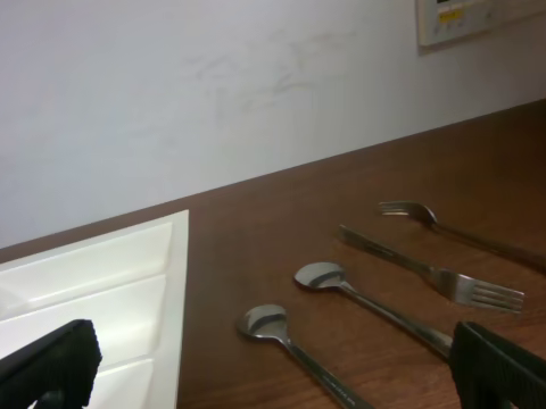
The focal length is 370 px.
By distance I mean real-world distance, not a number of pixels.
d(the spot at pixel <523, 257>, the spot at pixel <31, 46>) = 638 millimetres
d(the spot at pixel <463, 98>, the spot at pixel <55, 231>) = 730 millimetres
d(the spot at pixel <40, 258>, the spot at pixel <406, 251>) = 429 millimetres
lens-to-spot at pixel <31, 46> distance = 495 millimetres
